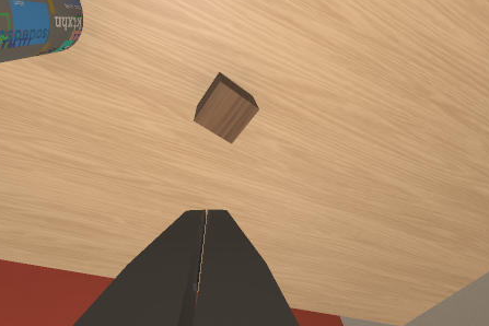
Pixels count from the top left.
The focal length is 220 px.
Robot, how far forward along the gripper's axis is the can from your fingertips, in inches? 2.6
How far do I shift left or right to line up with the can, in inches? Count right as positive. -3.9
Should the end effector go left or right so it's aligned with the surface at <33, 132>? left
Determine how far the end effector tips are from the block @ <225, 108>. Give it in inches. 4.2
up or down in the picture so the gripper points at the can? up
